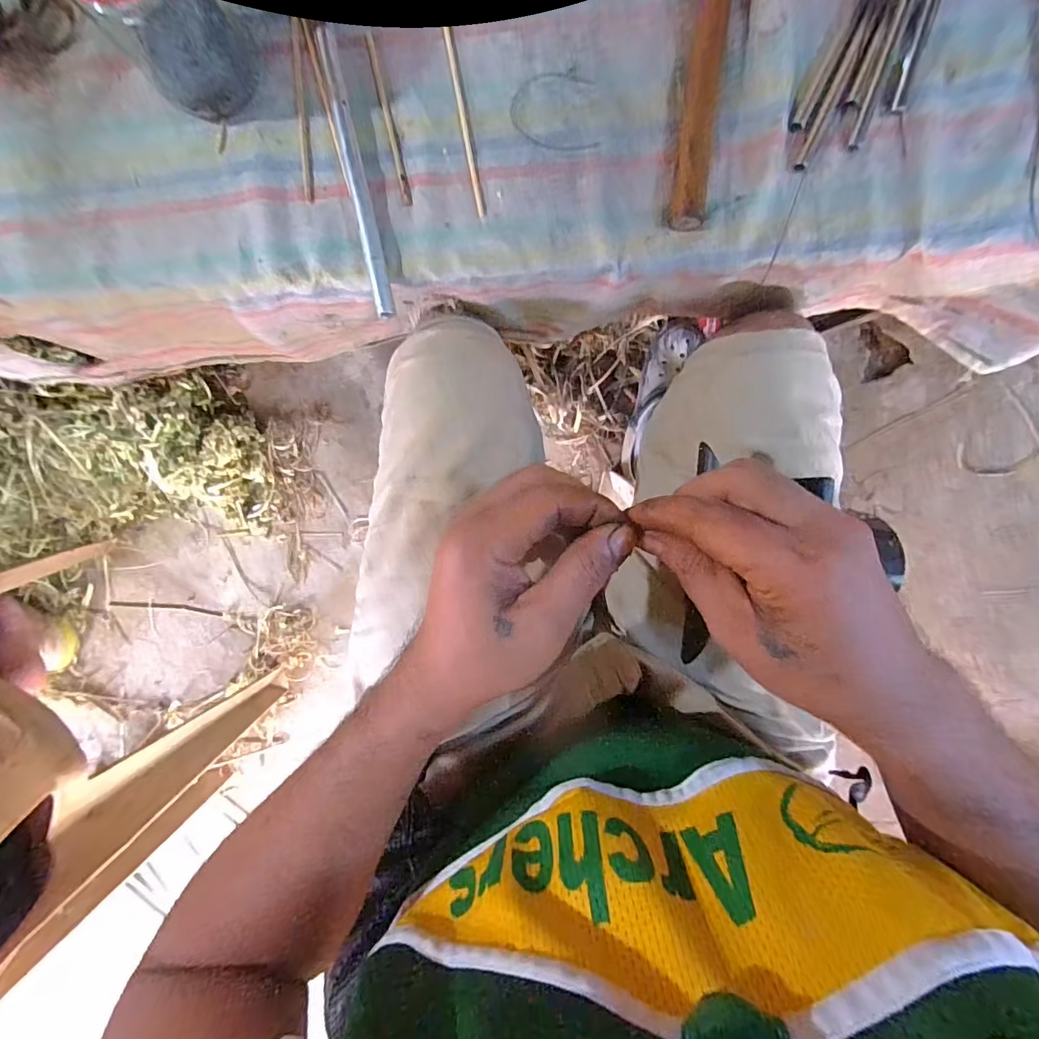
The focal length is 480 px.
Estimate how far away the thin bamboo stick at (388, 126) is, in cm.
30.4
